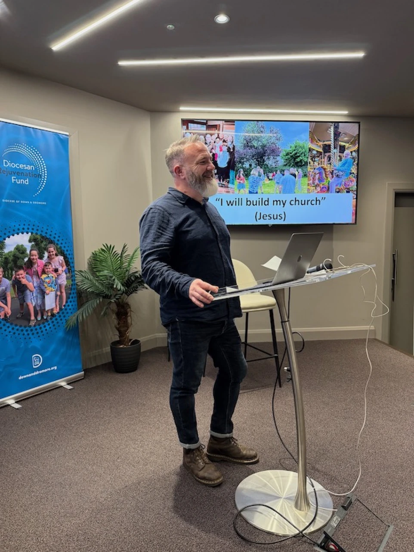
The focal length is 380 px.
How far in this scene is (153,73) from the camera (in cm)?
304

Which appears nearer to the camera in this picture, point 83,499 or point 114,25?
point 83,499

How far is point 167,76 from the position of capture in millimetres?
3094

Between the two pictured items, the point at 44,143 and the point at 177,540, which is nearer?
the point at 177,540

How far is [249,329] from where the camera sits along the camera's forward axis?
434cm

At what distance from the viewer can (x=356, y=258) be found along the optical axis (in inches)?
174

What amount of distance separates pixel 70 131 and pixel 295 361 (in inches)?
109

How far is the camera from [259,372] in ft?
10.9

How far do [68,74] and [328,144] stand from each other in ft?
8.53

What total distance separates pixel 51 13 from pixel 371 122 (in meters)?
3.47

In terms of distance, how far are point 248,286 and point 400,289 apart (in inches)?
157

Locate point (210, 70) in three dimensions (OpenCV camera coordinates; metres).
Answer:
(0.03, -1.62, 2.99)

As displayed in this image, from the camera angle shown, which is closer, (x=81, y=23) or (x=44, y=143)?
(x=81, y=23)

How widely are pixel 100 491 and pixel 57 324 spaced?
1.64 m

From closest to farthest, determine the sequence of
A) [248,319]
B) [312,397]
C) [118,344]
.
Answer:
[312,397], [118,344], [248,319]

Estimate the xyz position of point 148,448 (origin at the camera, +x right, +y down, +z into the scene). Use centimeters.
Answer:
(-33, 98, 214)

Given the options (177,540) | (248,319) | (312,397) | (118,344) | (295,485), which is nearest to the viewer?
(177,540)

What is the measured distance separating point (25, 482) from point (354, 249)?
12.7ft

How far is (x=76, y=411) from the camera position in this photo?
8.67 feet

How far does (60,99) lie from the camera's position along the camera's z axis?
3295 millimetres

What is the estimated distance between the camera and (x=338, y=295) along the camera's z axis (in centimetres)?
445

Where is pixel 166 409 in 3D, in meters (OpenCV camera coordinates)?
(-0.28, 0.93, 2.63)

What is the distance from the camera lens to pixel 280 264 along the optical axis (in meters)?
1.24
